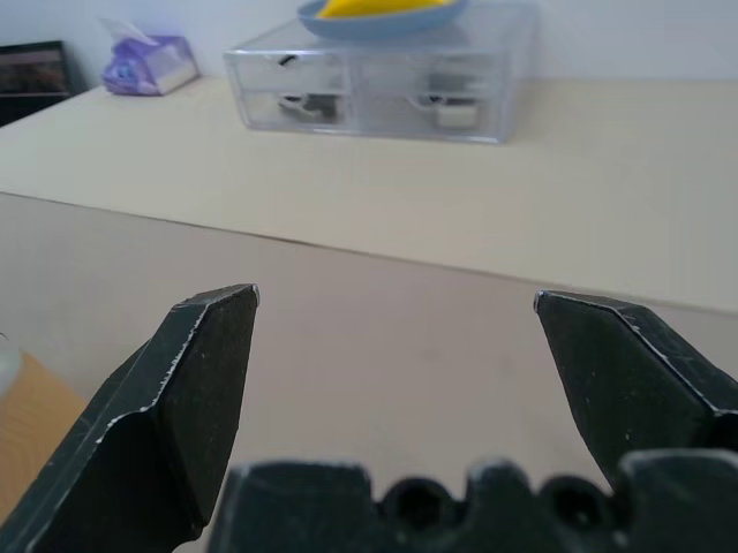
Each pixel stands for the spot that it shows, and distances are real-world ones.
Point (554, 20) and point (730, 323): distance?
17.0 inches

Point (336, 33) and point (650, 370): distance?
19.7 inches

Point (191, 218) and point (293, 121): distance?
7.9 inches

